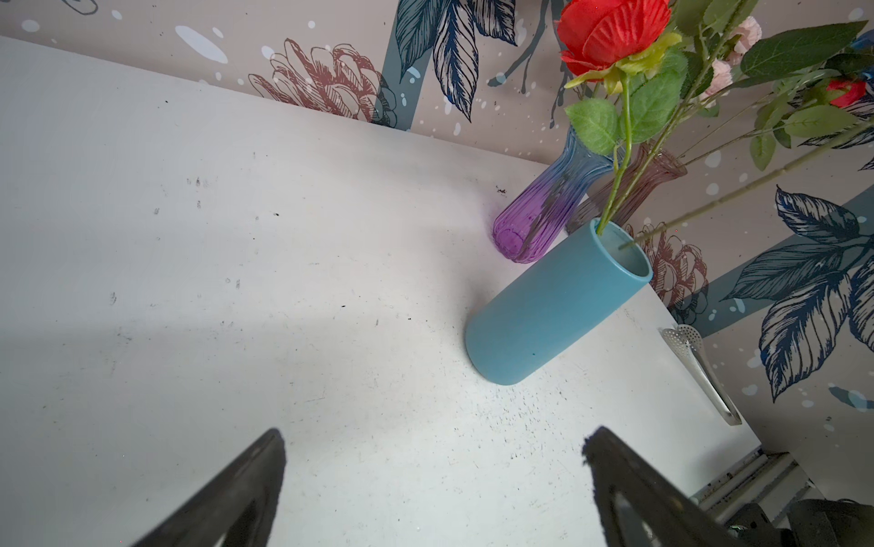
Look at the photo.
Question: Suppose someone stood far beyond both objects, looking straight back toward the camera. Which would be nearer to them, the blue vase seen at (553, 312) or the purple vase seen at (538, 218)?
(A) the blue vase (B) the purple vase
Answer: (B) the purple vase

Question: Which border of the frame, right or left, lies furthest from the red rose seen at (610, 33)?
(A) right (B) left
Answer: (B) left

